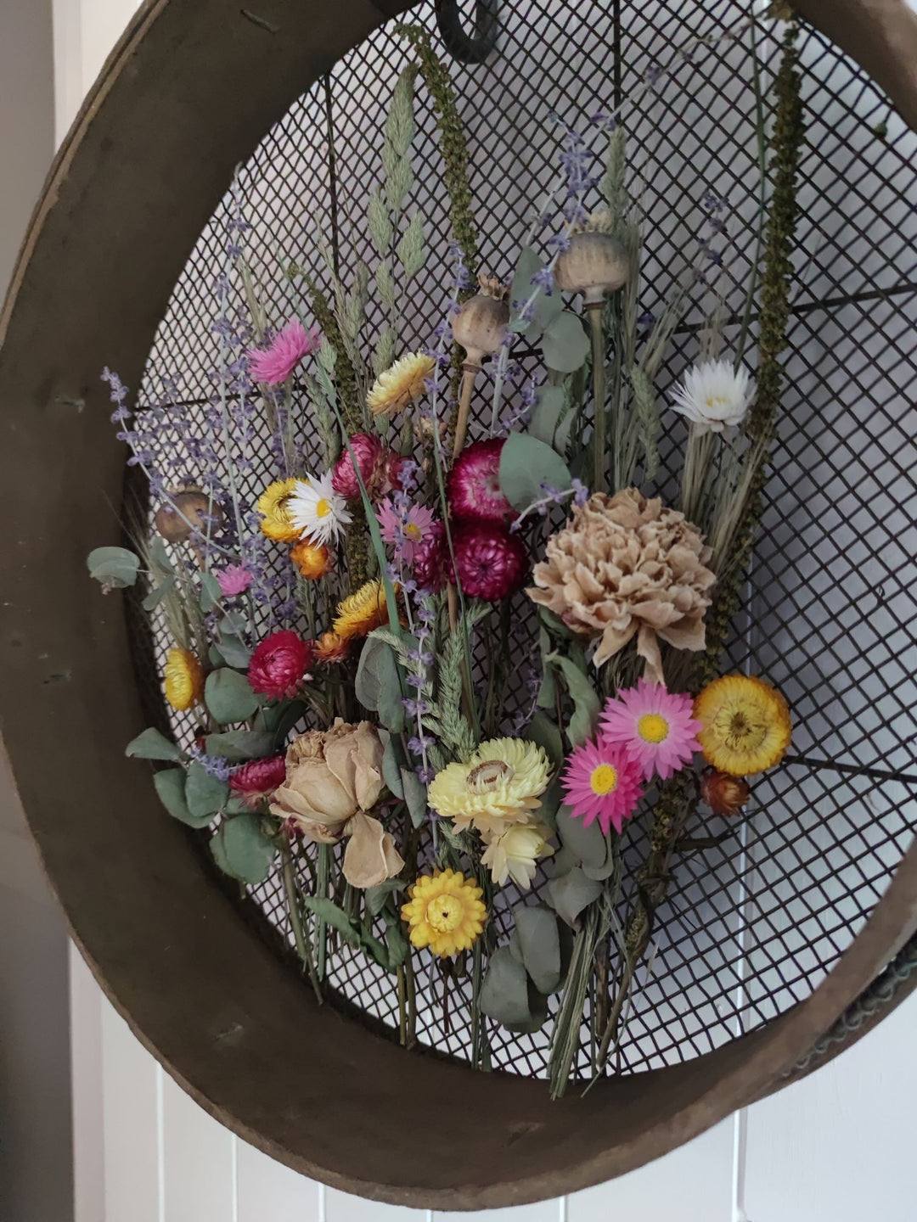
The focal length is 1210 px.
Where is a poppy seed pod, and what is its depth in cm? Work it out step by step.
Position in the image: (593, 261)
Endpoints: (583, 299), (606, 211)
Size in the image = √((606 − 583)² + (299 − 211)²) = 91 px
Real size ≈ 3.0 cm
Depth = focal length × real size ÷ size in the image = 1210 × 3.0 ÷ 91 = 39.9 cm
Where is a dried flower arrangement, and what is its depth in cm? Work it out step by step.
Position in the image: (441, 582)
Endpoints: (405, 1044), (566, 135)
Size in the image = √((566 − 405)² + (1044 − 135)²) = 923 px
Real size ≈ 34.0 cm
Depth = focal length × real size ÷ size in the image = 1210 × 34.0 ÷ 923 = 44.6 cm
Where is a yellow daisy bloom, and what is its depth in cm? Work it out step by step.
Position in the image: (492, 786)
Endpoints: (434, 809), (549, 763)
Size in the image = √((549 − 434)² + (809 − 763)²) = 124 px
Real size ≈ 4.3 cm
Depth = focal length × real size ÷ size in the image = 1210 × 4.3 ÷ 124 = 42.0 cm
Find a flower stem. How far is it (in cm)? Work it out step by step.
Position in the image: (598, 395)
Endpoints: (596, 302), (598, 490)
Size in the image = √((598 − 596)² + (490 − 302)²) = 188 px
Real size ≈ 6.5 cm
Depth = focal length × real size ÷ size in the image = 1210 × 6.5 ÷ 188 = 41.8 cm
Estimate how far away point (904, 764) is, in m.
0.41
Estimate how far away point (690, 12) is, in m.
0.44
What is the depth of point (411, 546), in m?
0.44
